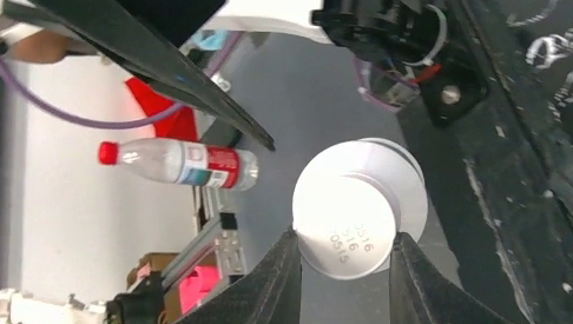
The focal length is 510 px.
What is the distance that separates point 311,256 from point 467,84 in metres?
0.401

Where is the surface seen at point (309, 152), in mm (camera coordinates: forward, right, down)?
(707, 34, -13)

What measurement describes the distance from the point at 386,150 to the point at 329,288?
1.633 feet

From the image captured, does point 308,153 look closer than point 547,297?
No

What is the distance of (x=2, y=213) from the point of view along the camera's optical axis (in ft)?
7.047

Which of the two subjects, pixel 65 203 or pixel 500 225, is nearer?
pixel 500 225

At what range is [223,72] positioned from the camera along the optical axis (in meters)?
0.971

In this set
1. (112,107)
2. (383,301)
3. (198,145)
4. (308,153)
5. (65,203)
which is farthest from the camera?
(112,107)

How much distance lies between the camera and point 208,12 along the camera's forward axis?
257 mm

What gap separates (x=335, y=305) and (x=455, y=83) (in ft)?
0.995

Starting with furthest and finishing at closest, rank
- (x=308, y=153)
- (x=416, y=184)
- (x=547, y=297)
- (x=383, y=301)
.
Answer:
(x=308, y=153), (x=383, y=301), (x=547, y=297), (x=416, y=184)

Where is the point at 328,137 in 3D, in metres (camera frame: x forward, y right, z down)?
(0.673, 0.057, -0.032)

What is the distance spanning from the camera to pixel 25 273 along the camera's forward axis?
2.077 metres

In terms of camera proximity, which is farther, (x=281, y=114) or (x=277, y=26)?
(x=281, y=114)

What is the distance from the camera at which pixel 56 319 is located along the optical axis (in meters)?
1.020

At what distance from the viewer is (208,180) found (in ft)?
2.539

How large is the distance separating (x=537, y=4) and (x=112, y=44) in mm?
383

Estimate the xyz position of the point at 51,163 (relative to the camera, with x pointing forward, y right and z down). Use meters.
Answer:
(2.323, -0.992, 0.007)

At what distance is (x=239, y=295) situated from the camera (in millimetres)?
95

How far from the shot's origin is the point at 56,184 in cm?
229.0

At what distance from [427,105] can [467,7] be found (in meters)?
0.107

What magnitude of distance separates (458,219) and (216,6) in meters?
0.327

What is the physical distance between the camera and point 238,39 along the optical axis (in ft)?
3.038
